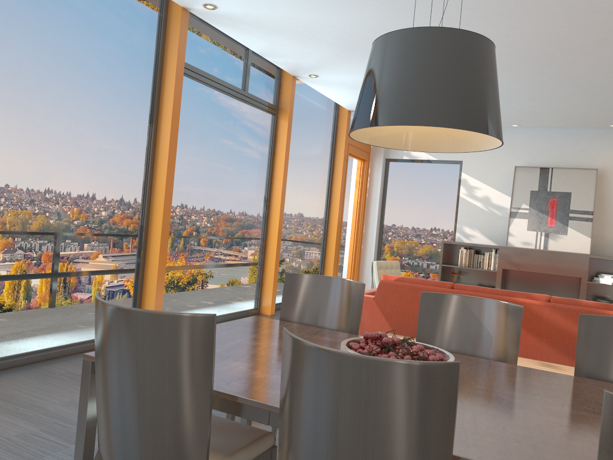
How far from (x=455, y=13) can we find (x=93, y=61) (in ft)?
10.0

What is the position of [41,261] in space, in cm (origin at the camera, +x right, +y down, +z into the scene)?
(-203, 28, 406)

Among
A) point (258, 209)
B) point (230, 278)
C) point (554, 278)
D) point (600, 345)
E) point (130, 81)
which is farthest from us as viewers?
point (554, 278)

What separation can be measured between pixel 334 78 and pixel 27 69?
394 cm

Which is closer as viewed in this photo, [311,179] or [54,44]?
[54,44]

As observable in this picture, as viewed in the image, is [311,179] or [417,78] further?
[311,179]

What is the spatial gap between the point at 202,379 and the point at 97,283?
11.1 feet

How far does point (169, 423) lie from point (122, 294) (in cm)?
354

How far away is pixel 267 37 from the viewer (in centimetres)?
556

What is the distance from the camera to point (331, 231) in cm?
872

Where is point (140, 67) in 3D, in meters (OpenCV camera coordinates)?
(-1.50, -1.43, 4.81)

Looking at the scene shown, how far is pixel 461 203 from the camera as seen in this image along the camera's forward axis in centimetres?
923

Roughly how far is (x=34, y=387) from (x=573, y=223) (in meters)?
7.63

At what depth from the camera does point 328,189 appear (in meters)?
8.71

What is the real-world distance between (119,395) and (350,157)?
7941 mm

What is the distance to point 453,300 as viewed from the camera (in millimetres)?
2653

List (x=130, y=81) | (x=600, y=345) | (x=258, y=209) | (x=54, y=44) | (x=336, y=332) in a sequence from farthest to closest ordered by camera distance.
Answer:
(x=258, y=209)
(x=130, y=81)
(x=54, y=44)
(x=336, y=332)
(x=600, y=345)

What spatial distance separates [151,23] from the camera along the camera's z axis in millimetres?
4871

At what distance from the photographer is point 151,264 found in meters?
4.99

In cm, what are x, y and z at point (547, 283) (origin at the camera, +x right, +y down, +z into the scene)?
(362, 87, 798)

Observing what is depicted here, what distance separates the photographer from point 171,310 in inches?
215

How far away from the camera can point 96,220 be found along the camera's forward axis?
4505 millimetres

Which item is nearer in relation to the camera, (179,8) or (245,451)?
(245,451)
